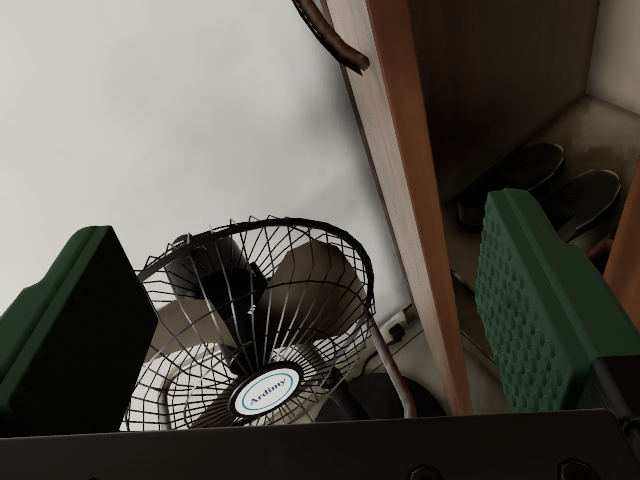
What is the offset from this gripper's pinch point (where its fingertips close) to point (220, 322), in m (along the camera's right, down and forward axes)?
(-0.077, 0.061, 0.258)

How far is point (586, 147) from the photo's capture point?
3.280 ft

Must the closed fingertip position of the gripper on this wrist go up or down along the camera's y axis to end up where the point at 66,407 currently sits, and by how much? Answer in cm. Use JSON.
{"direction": "down", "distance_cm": 2.9}

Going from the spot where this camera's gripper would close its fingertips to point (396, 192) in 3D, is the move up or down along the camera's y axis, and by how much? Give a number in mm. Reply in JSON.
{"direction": "up", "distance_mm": 49}

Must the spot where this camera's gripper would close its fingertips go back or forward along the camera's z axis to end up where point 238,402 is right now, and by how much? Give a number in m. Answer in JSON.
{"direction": "forward", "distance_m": 0.270}

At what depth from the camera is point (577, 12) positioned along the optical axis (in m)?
0.905

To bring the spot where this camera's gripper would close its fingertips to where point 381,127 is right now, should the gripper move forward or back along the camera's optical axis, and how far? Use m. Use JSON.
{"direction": "forward", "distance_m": 0.218}

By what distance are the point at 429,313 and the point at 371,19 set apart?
40.5cm

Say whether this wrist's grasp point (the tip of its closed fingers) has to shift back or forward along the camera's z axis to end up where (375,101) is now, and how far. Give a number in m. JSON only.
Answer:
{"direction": "forward", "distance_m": 0.194}

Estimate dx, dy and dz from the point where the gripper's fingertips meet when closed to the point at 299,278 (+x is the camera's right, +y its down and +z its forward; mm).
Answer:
(-15, 30, 313)

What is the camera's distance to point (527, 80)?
0.939 meters

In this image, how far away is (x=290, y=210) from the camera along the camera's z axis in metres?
0.803

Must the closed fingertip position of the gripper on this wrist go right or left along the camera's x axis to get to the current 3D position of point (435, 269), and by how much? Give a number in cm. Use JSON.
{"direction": "right", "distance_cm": 9.2}

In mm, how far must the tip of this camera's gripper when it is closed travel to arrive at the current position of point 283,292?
320

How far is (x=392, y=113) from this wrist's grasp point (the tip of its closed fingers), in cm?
14.2

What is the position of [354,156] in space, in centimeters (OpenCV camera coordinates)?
(5.9, -14.3, 81.5)

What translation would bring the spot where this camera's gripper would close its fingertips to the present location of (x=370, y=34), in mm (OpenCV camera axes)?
(28, -102, 91)

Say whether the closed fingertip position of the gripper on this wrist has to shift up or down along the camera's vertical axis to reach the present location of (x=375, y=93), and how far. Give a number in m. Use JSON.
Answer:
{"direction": "up", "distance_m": 0.100}

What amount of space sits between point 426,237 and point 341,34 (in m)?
0.272

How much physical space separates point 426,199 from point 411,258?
0.867 feet
